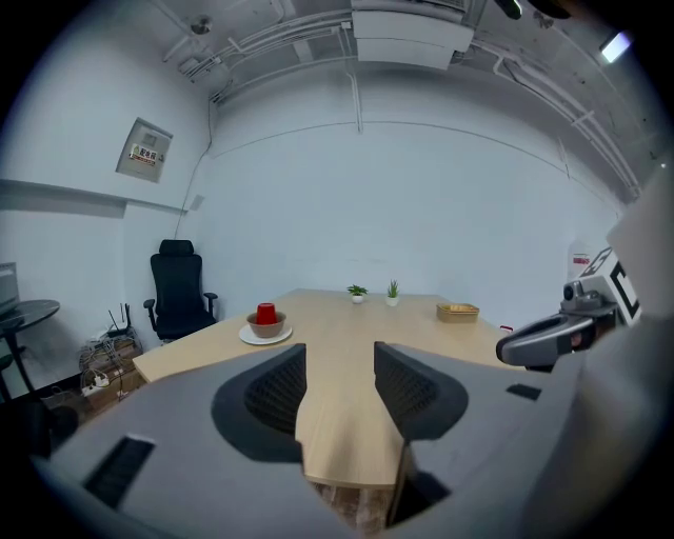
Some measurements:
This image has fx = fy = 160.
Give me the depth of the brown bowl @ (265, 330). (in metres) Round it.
Maybe 0.39 m.
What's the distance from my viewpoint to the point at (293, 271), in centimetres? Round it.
It's about 118 cm away.
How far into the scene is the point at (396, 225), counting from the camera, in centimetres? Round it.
Maybe 104 cm.
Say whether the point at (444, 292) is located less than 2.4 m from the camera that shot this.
Yes.
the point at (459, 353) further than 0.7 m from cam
No.
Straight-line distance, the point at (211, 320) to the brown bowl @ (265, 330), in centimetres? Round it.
The distance is about 120 cm.
